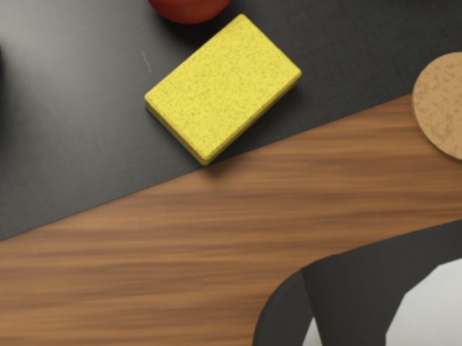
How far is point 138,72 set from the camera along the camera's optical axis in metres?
0.510

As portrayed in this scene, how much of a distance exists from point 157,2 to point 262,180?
0.462 ft

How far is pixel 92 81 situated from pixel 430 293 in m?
0.309

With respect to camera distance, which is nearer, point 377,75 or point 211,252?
point 211,252

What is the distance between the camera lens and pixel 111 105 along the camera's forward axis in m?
0.502

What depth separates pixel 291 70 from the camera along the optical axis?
498 millimetres

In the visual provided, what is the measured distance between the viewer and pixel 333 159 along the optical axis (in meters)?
0.512

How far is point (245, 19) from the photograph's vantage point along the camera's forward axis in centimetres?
50.3

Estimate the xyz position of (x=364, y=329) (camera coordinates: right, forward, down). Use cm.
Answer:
(5.7, 30.5, 6.7)

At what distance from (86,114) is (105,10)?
0.263 feet

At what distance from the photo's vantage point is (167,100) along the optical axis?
482 mm

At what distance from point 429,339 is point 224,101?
0.858ft

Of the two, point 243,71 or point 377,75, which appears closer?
point 243,71

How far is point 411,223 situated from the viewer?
50.6 cm

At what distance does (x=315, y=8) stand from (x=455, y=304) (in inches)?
13.23

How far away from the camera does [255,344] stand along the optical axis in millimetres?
451

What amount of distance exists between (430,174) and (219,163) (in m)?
0.153

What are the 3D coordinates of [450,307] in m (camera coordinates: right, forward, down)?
(0.077, 0.252, 0.047)

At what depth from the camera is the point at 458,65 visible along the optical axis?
1.760 ft

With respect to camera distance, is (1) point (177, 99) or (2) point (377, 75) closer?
(1) point (177, 99)

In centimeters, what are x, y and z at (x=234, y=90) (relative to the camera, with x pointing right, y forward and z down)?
(0.2, 48.9, -5.6)
